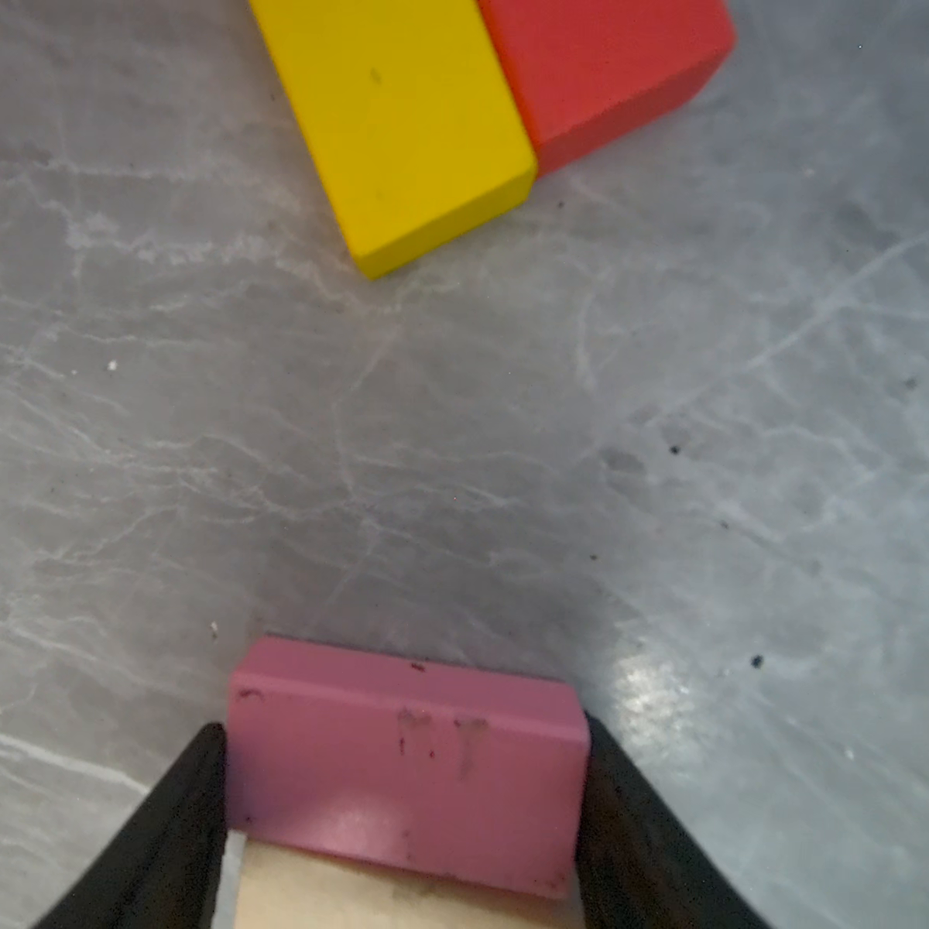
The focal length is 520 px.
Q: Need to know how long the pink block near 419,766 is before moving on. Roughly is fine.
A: 59 mm
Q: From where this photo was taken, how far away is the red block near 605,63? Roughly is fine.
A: 72 mm
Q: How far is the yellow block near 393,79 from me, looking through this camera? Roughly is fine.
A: 75 mm
